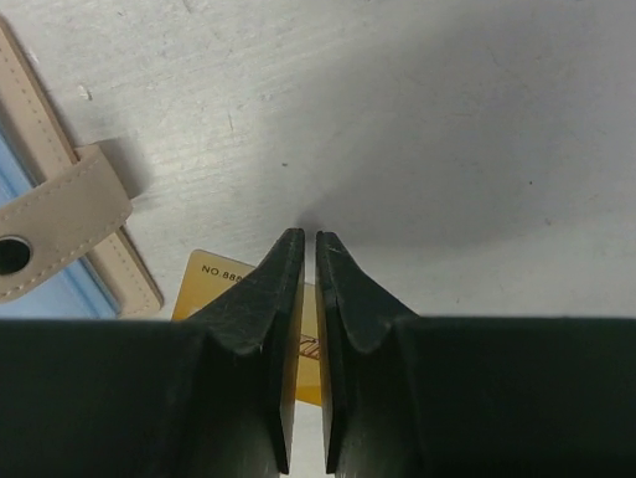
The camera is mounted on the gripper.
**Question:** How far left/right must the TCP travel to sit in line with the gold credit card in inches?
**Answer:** left: 1.3

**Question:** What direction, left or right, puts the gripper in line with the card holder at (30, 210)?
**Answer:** left

